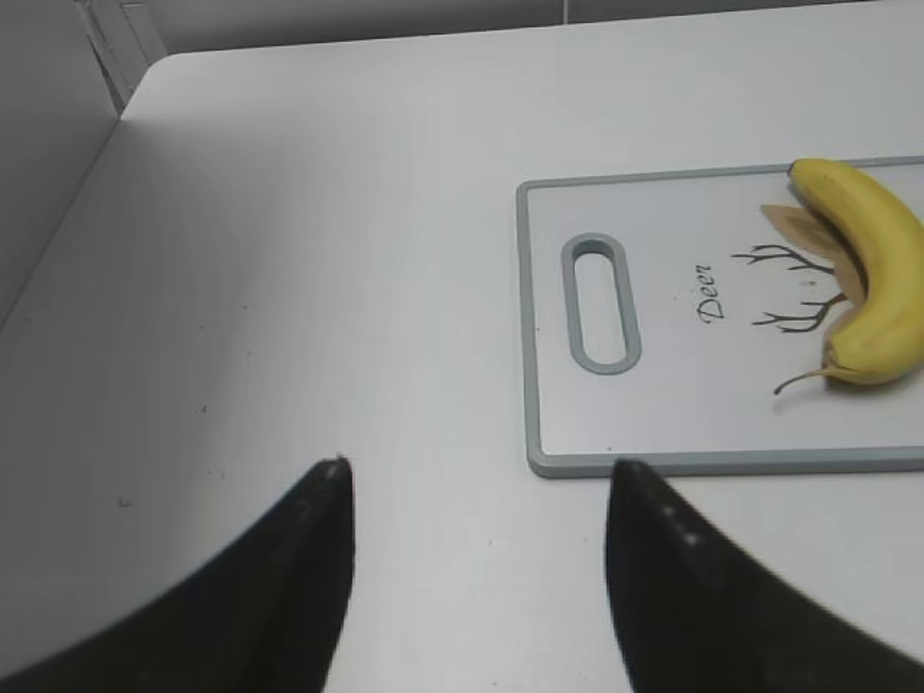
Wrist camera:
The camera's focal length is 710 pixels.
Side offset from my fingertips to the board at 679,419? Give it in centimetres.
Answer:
Maybe 10.6 centimetres right.
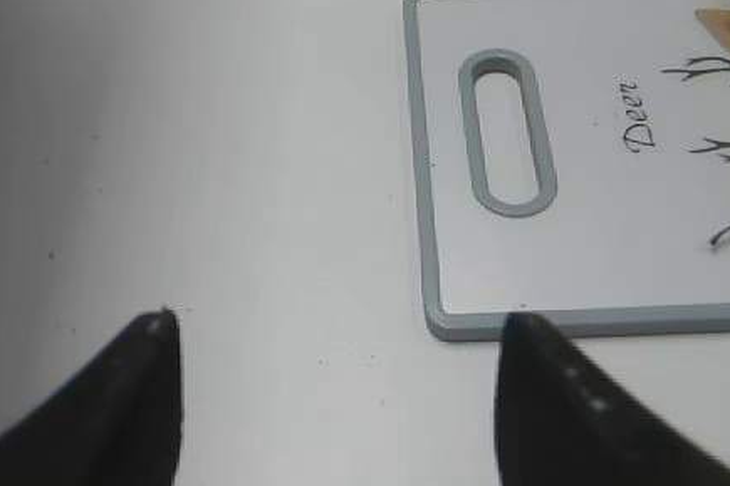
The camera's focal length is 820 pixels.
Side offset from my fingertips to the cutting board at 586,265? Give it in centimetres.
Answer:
Maybe 11.2 centimetres right.
